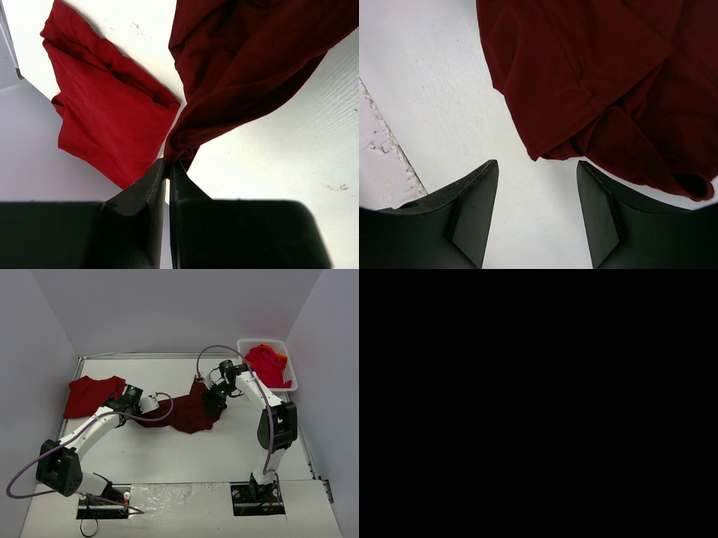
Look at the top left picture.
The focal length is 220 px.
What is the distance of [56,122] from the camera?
1.721ft

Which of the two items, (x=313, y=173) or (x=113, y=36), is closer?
(x=313, y=173)

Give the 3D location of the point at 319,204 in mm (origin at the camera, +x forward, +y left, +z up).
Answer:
(241, -157, -74)

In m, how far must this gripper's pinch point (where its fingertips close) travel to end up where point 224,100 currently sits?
0.06

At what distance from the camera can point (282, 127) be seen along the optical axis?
215mm

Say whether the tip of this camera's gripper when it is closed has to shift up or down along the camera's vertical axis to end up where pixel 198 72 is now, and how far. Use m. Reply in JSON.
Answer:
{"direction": "up", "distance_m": 0.075}

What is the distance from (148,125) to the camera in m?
0.28

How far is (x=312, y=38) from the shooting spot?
14.4 cm

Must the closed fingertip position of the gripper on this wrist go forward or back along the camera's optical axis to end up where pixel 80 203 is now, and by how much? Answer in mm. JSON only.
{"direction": "back", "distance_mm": 116}

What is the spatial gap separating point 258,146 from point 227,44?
0.12 m

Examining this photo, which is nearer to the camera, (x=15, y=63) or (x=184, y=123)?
(x=184, y=123)

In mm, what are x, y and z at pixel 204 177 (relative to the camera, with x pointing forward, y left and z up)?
(331, -40, -59)

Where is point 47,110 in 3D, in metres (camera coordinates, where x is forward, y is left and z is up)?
(0.538, 0.320, 0.069)

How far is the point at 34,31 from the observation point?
37.1cm

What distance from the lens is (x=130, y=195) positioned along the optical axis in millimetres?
83

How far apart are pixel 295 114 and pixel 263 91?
0.06 metres

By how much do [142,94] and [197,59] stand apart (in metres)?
0.09

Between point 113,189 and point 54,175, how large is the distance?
0.405ft

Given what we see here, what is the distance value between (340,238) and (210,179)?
0.17 metres

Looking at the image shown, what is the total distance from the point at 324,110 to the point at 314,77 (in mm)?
31

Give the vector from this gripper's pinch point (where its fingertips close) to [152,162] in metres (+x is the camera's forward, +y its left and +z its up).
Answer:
(0.198, 0.034, -0.022)

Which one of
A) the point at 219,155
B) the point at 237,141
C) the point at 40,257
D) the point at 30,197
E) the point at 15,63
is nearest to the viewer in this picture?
the point at 40,257

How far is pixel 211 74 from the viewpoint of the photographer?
0.625 ft

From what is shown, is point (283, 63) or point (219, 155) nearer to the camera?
point (283, 63)

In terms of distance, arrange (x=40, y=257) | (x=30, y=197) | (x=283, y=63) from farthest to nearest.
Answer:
(x=30, y=197), (x=283, y=63), (x=40, y=257)

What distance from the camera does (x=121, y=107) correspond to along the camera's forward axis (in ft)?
0.89

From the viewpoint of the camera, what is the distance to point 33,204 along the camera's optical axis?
0.108 ft
